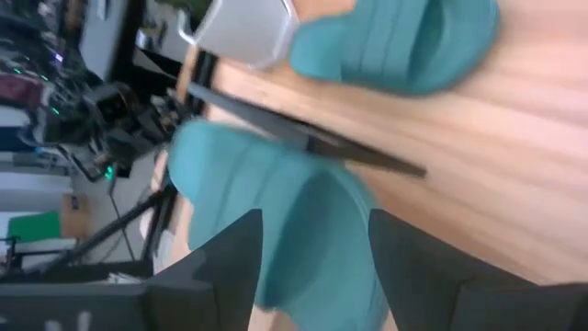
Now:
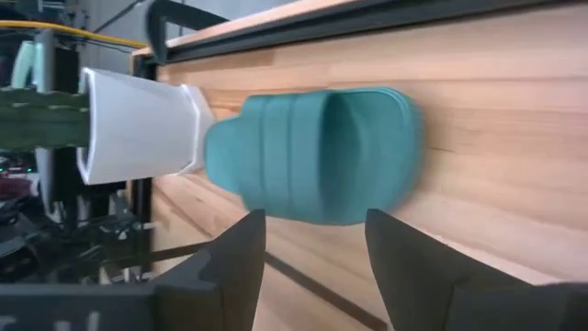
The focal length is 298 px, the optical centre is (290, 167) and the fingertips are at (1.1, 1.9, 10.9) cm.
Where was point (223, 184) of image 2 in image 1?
[305, 70]
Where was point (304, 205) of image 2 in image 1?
[392, 75]
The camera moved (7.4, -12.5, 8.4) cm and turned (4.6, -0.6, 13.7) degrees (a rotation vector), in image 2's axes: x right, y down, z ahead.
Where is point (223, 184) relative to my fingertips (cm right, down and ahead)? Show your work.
Match in image 1: (305, 70)
Lens distortion: small
With the camera's turn undone = (305, 70) rotated by (-4.6, 0.6, -13.7) degrees = (288, 94)
Shift in y = 94 - 184 = -90 px
Pixels from centre = 94 - 167 = -73 px
Depth = (focal length · move down - pixels from centre · move ahead) / shift = (298 · (-12.5) - (-73) · 8.4) / (-90) = (-3725 - (-613.2)) / (-90) = -3111.8 / (-90) = 34.6 cm
Right of the camera = (x - centre x) · depth / focal length = (223 - 290) · 34.6 / 298 = -7.8 cm
Down from the camera = (y - centre y) · depth / focal length = (184 - 167) · 34.6 / 298 = 2.0 cm
Offset = (right, down, depth) - fingertips = (-7.8, 2.0, 34.6) - (1.1, 1.9, 10.9) = (-8.9, 0.1, 23.7) cm
Would the fingertips close on that exact spot? no
